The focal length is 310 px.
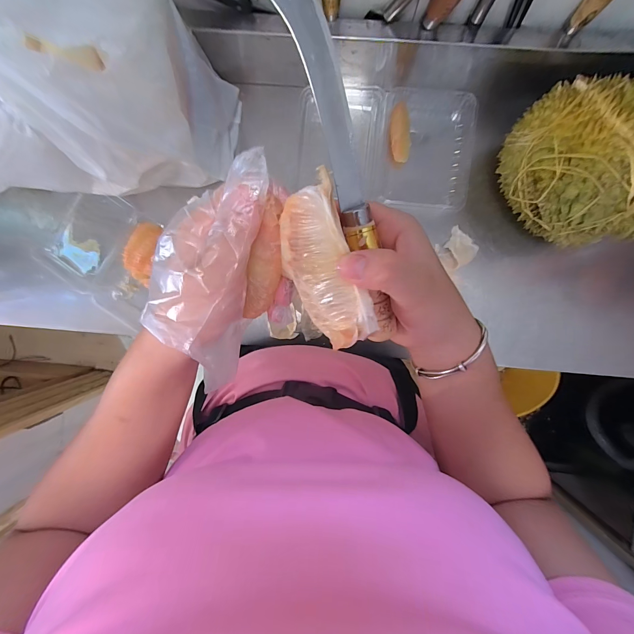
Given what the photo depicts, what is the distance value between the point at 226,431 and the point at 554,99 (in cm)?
51.9

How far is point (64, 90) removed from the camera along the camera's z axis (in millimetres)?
237

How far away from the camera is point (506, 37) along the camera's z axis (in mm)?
394

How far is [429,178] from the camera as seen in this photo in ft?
1.594

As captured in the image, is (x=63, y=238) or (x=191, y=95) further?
(x=63, y=238)

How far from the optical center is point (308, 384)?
333 mm

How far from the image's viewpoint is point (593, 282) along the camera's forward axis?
0.505 m

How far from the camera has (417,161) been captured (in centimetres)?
48.6

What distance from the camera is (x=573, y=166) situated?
347mm

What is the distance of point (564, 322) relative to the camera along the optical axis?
0.507m

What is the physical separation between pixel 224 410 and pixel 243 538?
0.661 ft

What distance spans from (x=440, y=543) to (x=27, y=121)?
438mm

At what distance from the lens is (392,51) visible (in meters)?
0.460

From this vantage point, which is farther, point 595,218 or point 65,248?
point 65,248

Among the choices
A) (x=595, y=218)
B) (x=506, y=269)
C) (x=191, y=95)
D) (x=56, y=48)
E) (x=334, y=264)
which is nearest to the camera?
(x=334, y=264)

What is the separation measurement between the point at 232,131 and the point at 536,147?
428mm

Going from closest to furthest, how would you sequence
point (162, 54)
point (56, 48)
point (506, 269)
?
point (56, 48)
point (162, 54)
point (506, 269)

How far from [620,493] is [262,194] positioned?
1.392 meters

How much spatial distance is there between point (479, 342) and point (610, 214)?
28.4 centimetres

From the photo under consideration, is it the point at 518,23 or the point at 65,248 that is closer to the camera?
the point at 518,23

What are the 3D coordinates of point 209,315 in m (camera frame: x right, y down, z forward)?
(-0.065, -0.001, 0.185)

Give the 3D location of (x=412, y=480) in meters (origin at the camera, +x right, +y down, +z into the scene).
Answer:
(0.067, 0.115, 0.216)

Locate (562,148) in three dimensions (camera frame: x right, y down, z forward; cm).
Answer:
(28.2, -19.3, 35.3)
